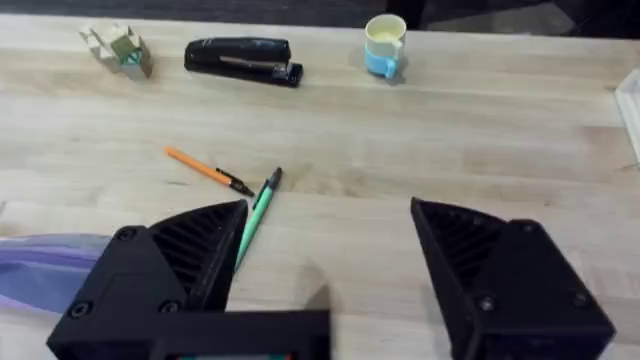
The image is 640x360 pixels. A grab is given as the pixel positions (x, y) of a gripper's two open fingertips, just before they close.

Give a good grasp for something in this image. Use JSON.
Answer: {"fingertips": [[89, 59], [130, 30]]}

